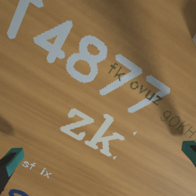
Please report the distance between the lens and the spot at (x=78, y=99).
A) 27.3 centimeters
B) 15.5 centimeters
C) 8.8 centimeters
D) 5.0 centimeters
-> C) 8.8 centimeters
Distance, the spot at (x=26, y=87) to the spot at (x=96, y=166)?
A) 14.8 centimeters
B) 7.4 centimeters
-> B) 7.4 centimeters
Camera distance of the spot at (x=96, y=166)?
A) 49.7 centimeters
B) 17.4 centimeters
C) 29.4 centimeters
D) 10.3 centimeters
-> D) 10.3 centimeters
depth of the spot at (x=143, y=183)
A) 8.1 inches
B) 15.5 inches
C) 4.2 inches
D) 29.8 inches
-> C) 4.2 inches
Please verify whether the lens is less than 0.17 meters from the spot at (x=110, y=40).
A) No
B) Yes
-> B) Yes
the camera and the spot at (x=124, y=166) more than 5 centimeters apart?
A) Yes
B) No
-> A) Yes
